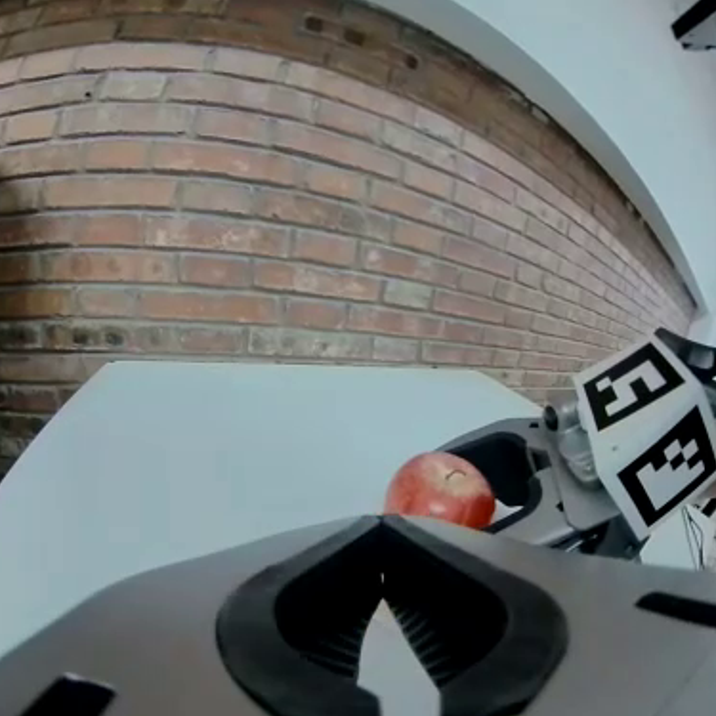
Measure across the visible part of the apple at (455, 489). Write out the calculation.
True size ≈ 6.9 cm
Edge pixels: (391, 479), (493, 495)
Size in the image = √((493 − 391)² + (495 − 479)²) = 103 px
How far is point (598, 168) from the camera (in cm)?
66.0
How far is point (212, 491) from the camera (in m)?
0.23
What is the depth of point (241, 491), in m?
0.24
